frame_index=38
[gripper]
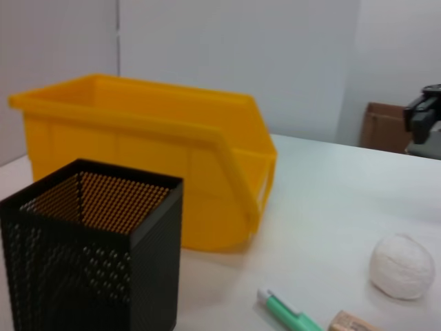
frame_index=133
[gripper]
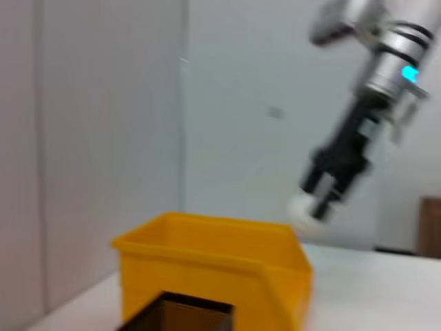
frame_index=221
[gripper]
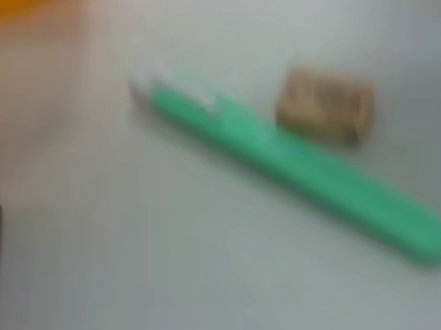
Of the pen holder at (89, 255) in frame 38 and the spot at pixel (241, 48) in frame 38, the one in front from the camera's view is the pen holder at (89, 255) in frame 38.
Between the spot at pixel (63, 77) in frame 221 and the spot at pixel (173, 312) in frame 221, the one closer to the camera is the spot at pixel (173, 312) in frame 221.
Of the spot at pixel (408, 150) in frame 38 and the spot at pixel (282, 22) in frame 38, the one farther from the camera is the spot at pixel (408, 150) in frame 38.
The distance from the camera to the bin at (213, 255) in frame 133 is 443 millimeters.
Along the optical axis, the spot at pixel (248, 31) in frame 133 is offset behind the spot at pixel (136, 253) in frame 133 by 348 millimeters.
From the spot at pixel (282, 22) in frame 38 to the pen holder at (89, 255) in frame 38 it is 587 millimeters.
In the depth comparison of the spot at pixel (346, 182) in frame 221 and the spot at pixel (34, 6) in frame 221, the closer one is the spot at pixel (346, 182) in frame 221.
